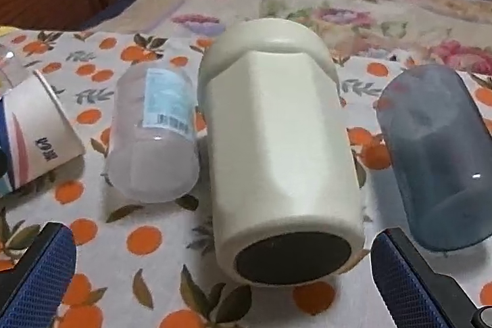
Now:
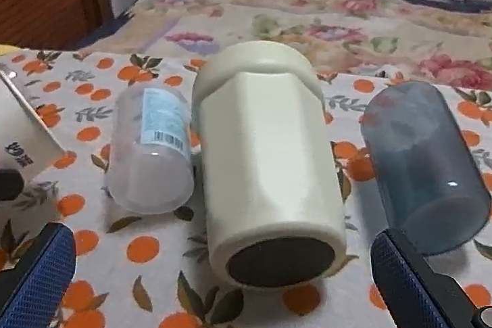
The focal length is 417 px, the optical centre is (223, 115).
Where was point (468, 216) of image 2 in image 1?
[491, 209]
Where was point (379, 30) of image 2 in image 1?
[388, 15]
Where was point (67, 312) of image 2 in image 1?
[63, 308]
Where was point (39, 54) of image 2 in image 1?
[40, 34]
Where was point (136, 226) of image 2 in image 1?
[138, 215]
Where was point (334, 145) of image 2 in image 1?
[349, 131]
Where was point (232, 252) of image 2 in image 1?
[241, 247]
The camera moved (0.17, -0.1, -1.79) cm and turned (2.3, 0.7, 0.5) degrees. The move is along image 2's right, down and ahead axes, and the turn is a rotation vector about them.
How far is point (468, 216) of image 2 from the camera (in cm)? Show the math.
In image 1: (491, 209)
Lens distortion: too large to triangulate
Depth ~ 19.6 cm
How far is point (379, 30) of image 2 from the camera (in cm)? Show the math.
In image 1: (388, 15)
Lens distortion: too large to triangulate
Depth ~ 108.3 cm
